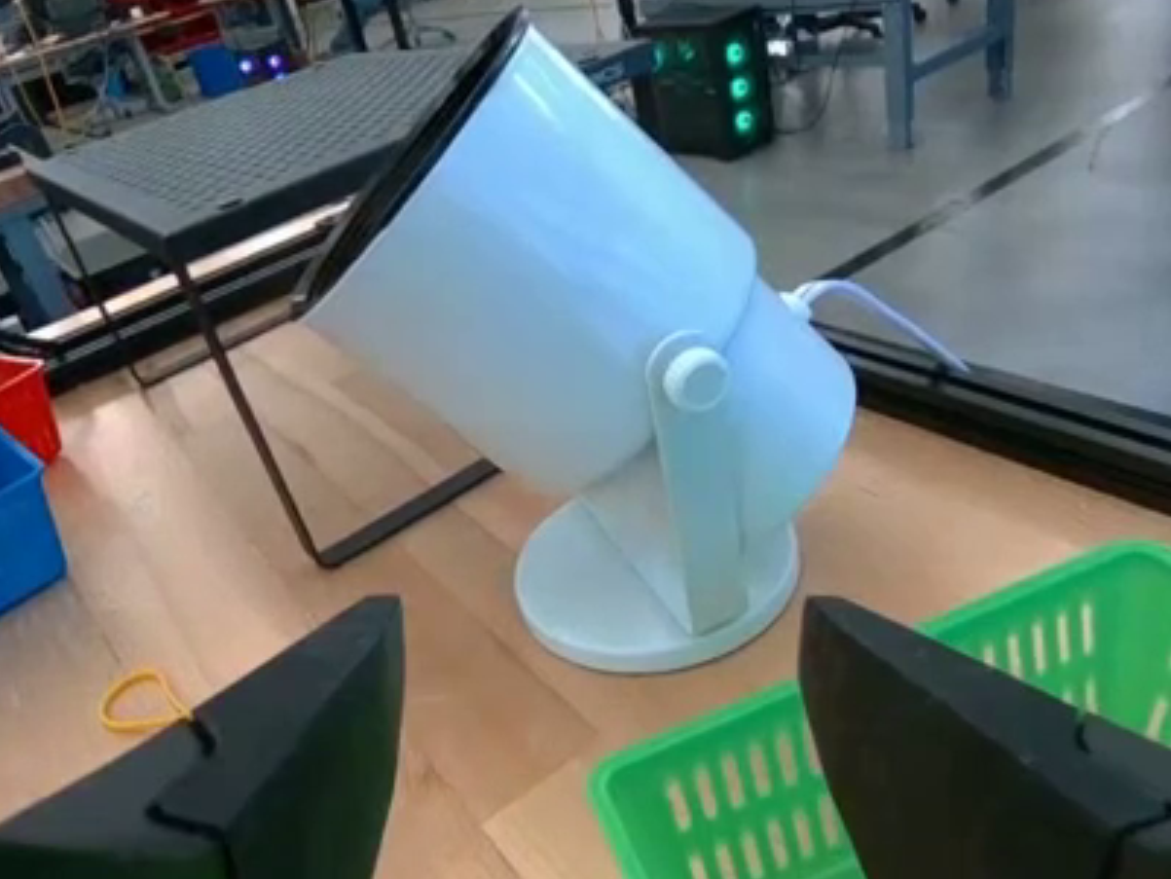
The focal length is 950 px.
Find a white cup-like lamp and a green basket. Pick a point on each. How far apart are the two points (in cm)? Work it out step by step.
White cup-like lamp: pixel (538, 287), depth: about 23.6 cm
Green basket: pixel (1122, 629), depth: about 23.6 cm
Difference across the image: about 16.9 cm
Depth difference = 23.6 - 23.6 = 0.0 cm
Total distance = sqrt(difference across the image^2 + depth difference^2) = sqrt(16.9^2 + 0.0^2) = 16.9 cm
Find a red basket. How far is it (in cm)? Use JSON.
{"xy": [7, 404], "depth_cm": 54.0}
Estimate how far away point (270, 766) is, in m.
0.07
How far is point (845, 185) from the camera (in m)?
2.81
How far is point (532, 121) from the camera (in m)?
0.23
